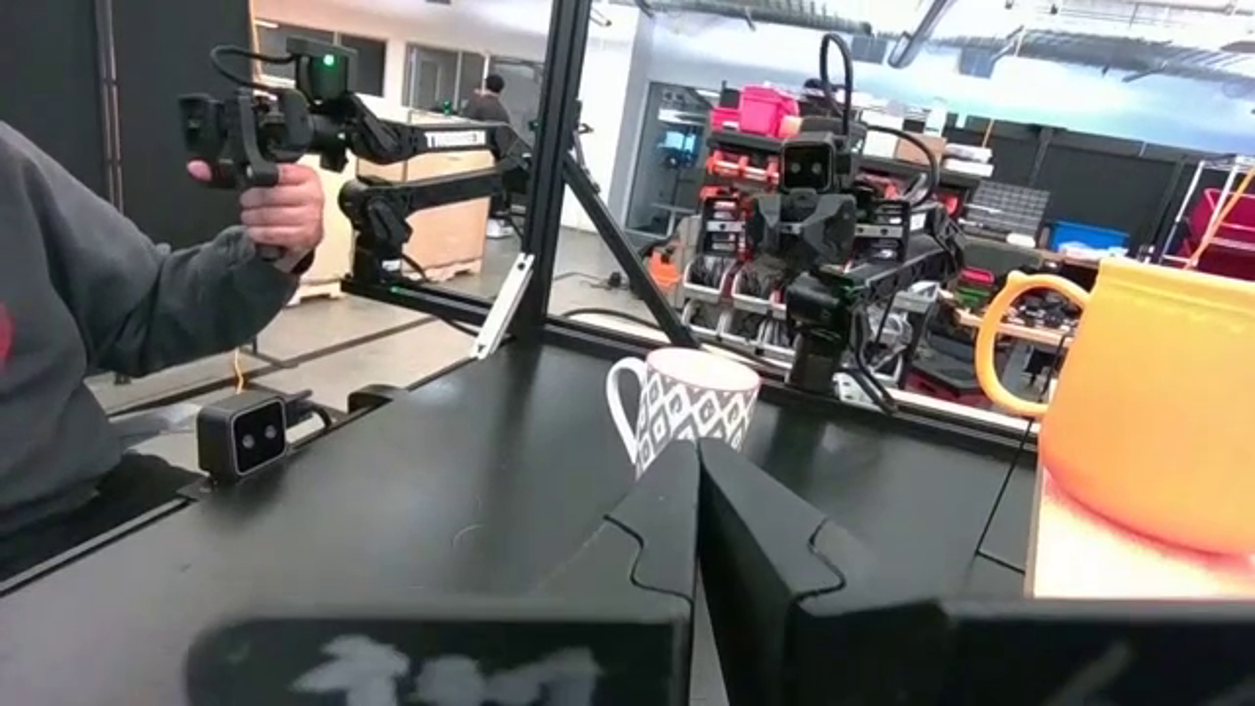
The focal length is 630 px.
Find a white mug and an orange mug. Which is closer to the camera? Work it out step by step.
White mug: pixel (699, 389), depth ≈ 39.1 cm
Orange mug: pixel (1148, 414), depth ≈ 20.6 cm
Comparison: 20.6 < 39.1
Closer: orange mug
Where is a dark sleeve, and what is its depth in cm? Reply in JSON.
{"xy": [167, 306], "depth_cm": 65.3}
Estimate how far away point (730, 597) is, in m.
0.079
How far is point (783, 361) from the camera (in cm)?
77.8
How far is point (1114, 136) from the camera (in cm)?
334.4
